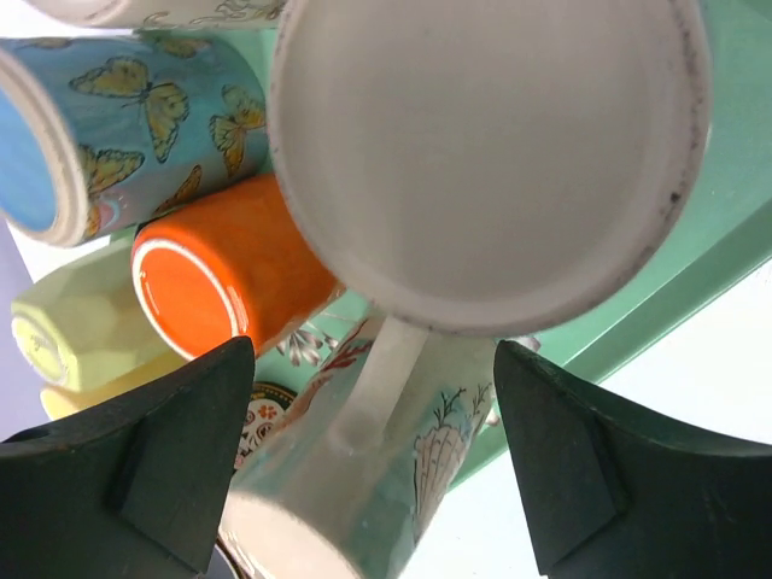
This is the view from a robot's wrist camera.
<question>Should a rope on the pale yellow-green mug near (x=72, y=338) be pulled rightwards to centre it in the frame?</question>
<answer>yes</answer>
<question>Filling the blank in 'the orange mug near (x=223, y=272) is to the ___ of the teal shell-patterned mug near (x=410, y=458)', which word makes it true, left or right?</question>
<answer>left</answer>
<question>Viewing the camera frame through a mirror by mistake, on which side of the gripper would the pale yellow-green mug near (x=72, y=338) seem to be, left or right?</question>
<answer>right</answer>
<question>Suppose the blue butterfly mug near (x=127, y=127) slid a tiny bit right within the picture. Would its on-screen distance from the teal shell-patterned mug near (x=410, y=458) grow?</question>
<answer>no</answer>
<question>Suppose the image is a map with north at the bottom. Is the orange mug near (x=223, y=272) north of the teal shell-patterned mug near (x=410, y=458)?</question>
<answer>no</answer>
